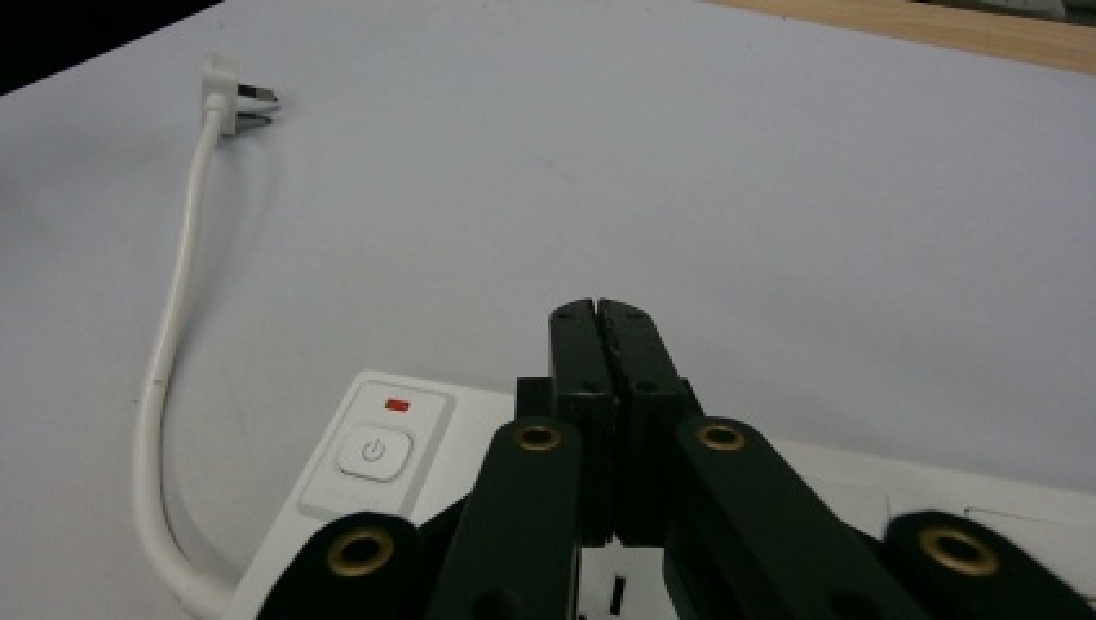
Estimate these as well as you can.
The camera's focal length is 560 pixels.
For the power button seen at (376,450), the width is 1.1 cm.
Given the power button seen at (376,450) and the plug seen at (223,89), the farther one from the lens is the plug.
